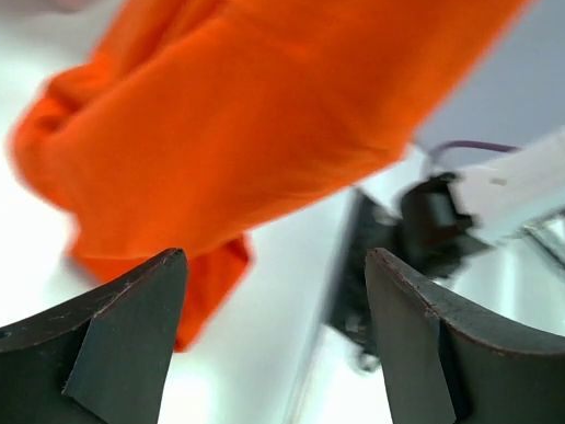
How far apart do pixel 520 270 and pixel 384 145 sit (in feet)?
2.27

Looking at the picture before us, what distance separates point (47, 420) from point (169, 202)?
150 mm

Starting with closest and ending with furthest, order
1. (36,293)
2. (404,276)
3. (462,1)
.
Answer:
(404,276), (462,1), (36,293)

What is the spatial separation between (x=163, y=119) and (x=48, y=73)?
23.3 cm

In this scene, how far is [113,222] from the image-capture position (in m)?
0.23

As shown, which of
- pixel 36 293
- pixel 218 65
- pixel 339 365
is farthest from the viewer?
pixel 339 365

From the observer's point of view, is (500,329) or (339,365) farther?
(339,365)

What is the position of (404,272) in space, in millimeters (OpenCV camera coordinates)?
(33, 16, 115)

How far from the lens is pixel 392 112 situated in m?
0.17

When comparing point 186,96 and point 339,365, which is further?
point 339,365

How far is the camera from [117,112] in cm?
20.6

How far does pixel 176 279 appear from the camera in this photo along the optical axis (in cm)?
13.9

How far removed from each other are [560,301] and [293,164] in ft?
2.66

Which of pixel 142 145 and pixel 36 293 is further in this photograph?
pixel 36 293

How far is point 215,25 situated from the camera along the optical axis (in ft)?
0.58

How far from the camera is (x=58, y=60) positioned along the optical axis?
377 millimetres

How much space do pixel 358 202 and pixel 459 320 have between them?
469 mm

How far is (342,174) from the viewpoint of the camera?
18.7 centimetres

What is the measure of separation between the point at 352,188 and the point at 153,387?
460 mm

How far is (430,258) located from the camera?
15.24 inches

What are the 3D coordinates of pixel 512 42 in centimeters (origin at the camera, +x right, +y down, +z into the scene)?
(31.1, -22.9, 56.6)

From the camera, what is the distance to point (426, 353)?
0.09m

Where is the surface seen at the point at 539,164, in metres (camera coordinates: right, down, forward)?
(0.204, -0.037, 0.334)
